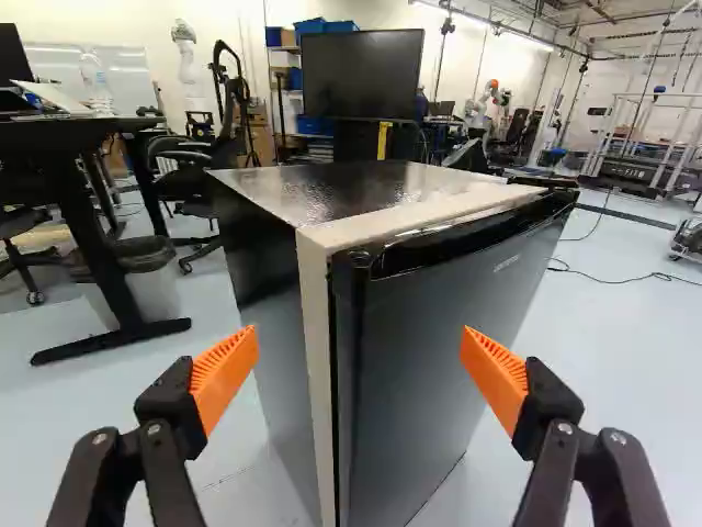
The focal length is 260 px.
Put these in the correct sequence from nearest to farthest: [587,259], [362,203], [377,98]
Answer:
[362,203] < [587,259] < [377,98]

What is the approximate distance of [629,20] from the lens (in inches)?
211.29

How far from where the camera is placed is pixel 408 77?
10.270ft

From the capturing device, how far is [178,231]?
225.7 centimetres

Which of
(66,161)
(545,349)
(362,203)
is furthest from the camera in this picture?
(545,349)

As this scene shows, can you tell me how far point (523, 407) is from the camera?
0.374 feet

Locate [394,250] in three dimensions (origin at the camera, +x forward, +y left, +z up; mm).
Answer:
(196, -24, 18)

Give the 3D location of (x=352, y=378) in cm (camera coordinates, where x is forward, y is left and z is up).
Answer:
(22.2, 0.8, -8.7)

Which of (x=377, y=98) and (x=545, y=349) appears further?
(x=377, y=98)

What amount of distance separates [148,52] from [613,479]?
5279 millimetres

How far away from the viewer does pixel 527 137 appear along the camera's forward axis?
278.63 inches

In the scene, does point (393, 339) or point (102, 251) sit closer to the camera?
point (393, 339)

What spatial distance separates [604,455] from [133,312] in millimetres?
1418

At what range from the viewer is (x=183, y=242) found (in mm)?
2024

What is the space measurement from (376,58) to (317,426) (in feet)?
12.54

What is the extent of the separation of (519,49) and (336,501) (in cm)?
953.7

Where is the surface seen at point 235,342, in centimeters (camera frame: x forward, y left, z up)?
(15.6, 7.5, -4.0)

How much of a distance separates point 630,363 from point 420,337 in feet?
4.96

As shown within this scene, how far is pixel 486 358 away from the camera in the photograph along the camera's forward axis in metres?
0.15

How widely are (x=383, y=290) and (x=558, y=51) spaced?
9.91 m

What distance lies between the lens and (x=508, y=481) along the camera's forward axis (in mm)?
735

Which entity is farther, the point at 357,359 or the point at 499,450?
the point at 499,450

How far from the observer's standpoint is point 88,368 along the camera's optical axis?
100.7 centimetres
